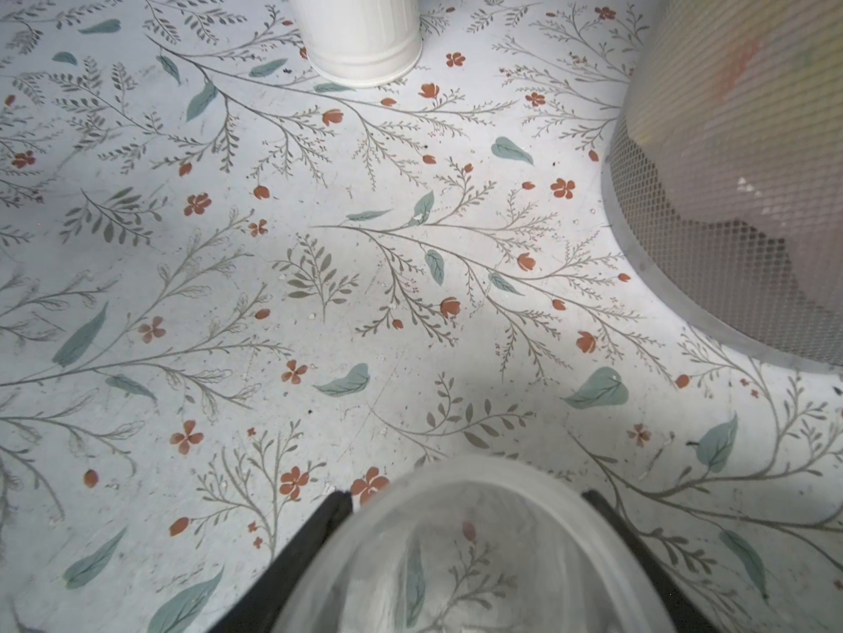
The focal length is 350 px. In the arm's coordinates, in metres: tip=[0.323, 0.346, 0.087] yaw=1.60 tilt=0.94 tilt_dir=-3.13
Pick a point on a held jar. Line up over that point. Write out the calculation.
Held jar: pixel (471, 558)
Where the gripper would land: (468, 511)
Error right in the image: about 0.002 m
Error up in the image: about -0.017 m
Image right, in the arm's axes = (cos(yaw), sin(yaw)) = (cos(1.60), sin(1.60)) = (-0.029, 1.000)
Image up, in the arm's axes = (-sin(yaw), cos(yaw)) = (-1.000, -0.029)
Move = error right * image right + error up * image up = 0.002 * (-0.029, 1.000) + (-0.017) * (-1.000, -0.029) = (0.017, 0.002) m
New position = tip + move = (0.323, 0.346) + (0.017, 0.002) = (0.340, 0.348) m
Length of the move = sqrt(0.017^2 + 0.002^2) = 0.017 m
Lined up before moving (within 0.02 m)? 0.017 < 0.02, so yes
